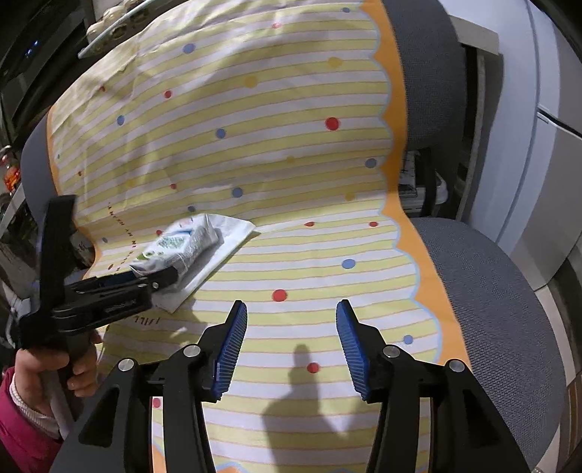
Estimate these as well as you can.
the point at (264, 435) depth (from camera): 121 mm.
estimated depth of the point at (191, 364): 67 mm.
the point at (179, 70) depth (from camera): 193 mm.
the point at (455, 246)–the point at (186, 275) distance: 311 mm.
